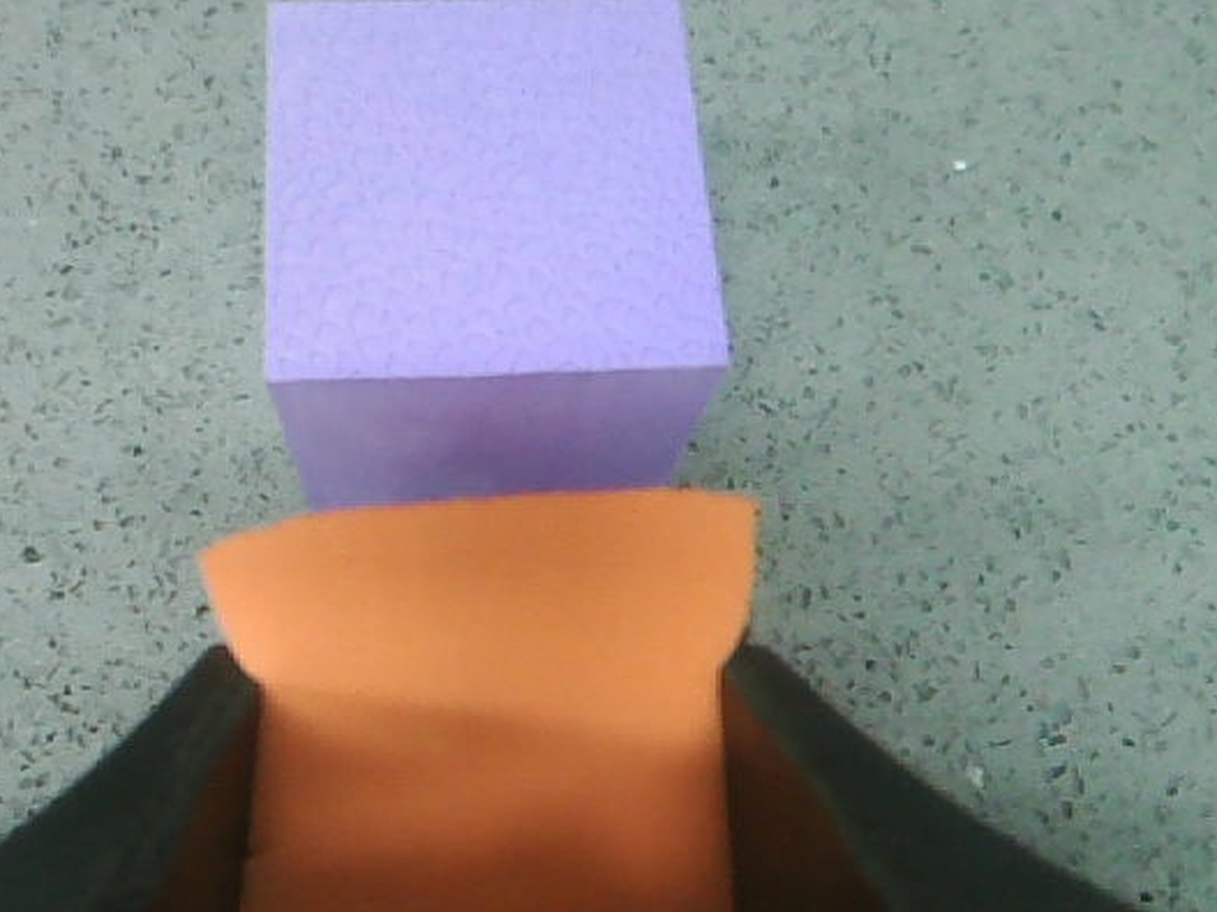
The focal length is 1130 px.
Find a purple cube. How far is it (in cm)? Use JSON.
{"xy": [497, 322], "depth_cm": 14.7}
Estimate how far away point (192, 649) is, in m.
0.19
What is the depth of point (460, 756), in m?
0.11
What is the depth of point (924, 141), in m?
0.23
